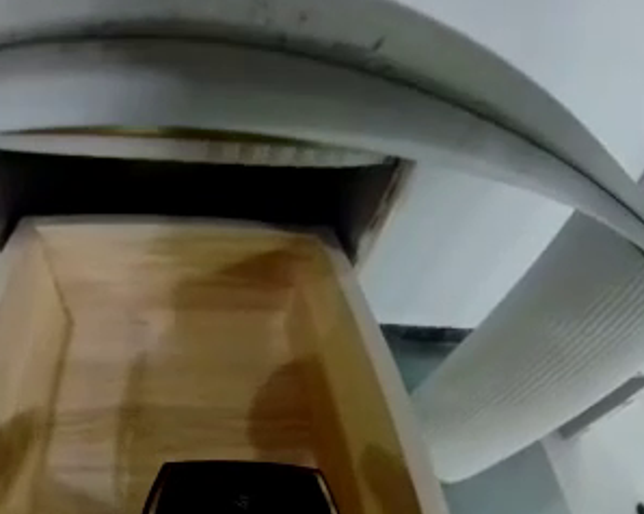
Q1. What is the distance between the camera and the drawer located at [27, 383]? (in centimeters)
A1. ~13.4 cm.

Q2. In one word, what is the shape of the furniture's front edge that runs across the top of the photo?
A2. Curved

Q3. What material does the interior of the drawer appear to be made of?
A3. It appears to be wood.

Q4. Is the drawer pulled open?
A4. Yes, it is pulled open.

